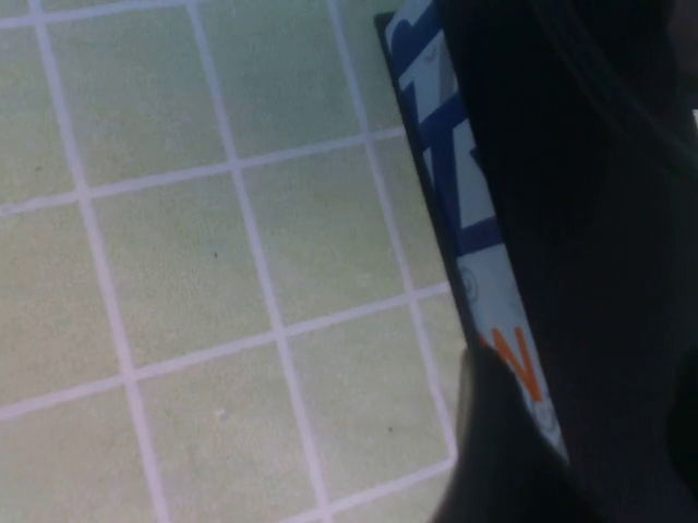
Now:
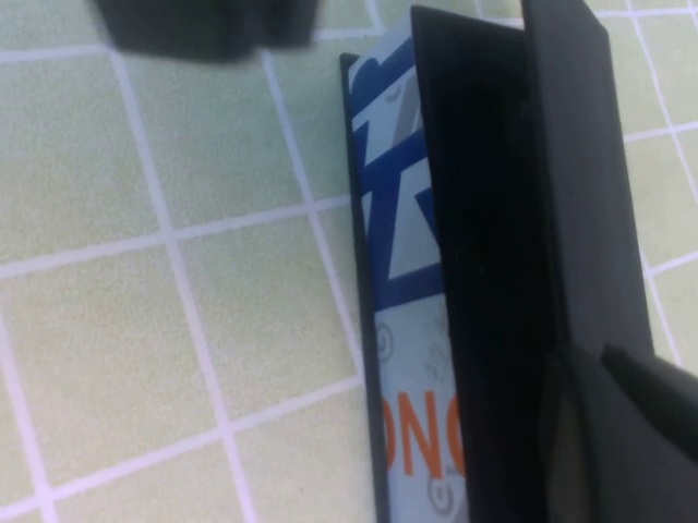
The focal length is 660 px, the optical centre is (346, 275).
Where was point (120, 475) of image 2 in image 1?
[332, 323]
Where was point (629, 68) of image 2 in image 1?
out of view
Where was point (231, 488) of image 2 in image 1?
[415, 342]
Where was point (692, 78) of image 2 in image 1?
out of view
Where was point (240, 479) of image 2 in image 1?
[422, 336]
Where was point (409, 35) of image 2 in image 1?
out of view
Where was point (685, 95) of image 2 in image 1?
out of view
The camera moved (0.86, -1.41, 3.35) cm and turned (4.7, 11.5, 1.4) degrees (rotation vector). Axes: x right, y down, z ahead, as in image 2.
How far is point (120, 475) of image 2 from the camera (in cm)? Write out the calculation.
Same point in image 1: (332, 323)
Lens distortion: small
With the camera's turn undone = (332, 323) rotated by (-4.7, -11.5, -1.4) degrees = (198, 382)
Parallax in y = 382 - 475 = -93 px
Pixels from centre = 382 - 275 = 107 px
Depth = (focal length * move down - pixels from centre * move ahead) / parallax = (660 * (-1.41) - 107 * 3.35) / (-93) = (-930.6 - 358.45) / (-93) = -1289.05 / (-93) = 13.9 cm
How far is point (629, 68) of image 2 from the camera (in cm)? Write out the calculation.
Same point in image 1: out of view, so can't triangulate
Depth by eye: about 23.5 cm
